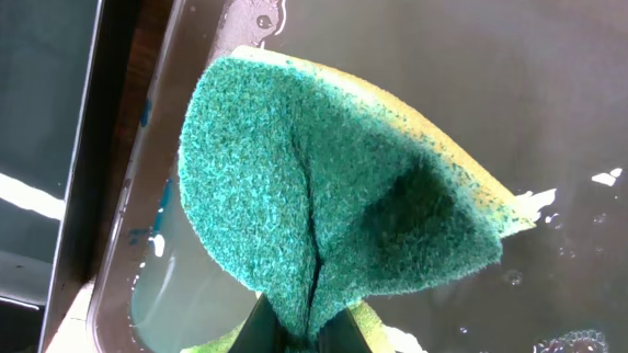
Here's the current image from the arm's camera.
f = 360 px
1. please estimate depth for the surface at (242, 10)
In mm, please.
128 mm
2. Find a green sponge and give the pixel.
(324, 196)
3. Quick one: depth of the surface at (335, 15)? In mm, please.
131 mm
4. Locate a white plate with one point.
I don't see any white plate in this image.
